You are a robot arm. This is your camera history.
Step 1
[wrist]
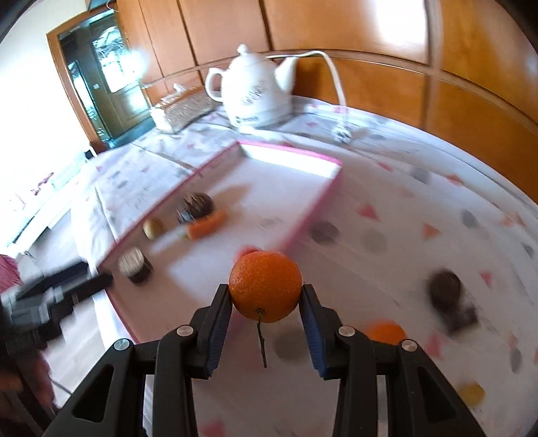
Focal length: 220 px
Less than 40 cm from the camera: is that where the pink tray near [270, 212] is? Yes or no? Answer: yes
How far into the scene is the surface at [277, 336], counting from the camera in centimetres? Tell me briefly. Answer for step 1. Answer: Roughly 15.9 cm from the viewpoint.
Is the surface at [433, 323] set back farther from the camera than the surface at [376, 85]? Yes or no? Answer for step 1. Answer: no
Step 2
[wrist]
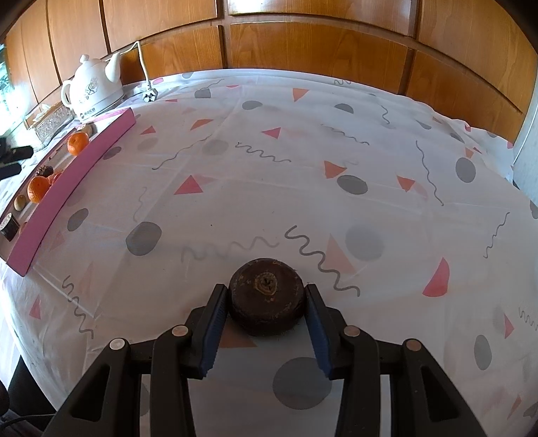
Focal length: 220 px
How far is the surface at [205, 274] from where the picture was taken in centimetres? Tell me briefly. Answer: Looks like 13.0 cm.
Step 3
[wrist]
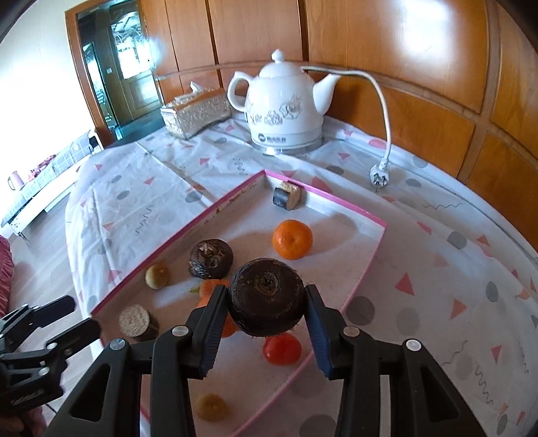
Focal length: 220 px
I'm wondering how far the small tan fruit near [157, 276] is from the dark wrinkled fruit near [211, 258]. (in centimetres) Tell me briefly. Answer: Around 6.3 cm, point to point.
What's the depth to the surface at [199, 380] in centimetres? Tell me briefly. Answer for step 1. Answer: 13.7 cm from the camera.
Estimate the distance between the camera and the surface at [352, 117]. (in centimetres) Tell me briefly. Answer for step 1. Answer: About 38.7 cm.
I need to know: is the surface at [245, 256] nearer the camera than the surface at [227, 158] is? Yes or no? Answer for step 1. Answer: yes
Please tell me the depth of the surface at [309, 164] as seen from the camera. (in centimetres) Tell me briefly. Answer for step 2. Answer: 20.6 cm or so.
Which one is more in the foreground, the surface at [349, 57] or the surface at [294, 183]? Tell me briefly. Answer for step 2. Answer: The surface at [294, 183].
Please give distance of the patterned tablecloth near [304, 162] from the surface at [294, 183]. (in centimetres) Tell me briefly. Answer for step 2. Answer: Roughly 3.5 cm in a straight line.
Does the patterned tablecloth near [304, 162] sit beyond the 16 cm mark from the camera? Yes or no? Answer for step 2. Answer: yes
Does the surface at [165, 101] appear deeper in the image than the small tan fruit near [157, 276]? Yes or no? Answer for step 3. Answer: yes
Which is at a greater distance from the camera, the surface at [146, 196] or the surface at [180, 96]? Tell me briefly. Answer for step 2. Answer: The surface at [180, 96].
